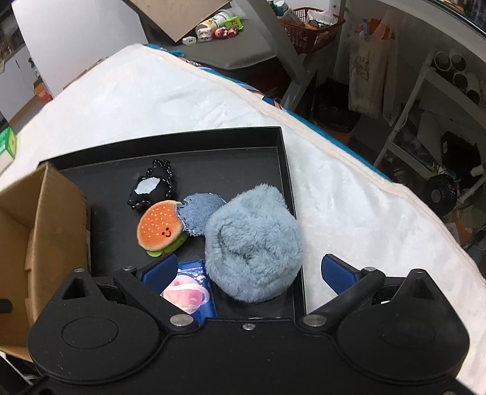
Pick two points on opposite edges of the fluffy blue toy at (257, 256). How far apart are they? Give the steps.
True size ≈ 8.4 cm
Edge pixels: (225, 203), (281, 293)
Size in the image = √((281 - 225)² + (293 - 203)²) = 106 px
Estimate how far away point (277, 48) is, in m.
0.442
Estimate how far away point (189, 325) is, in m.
0.053
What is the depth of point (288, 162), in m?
0.266
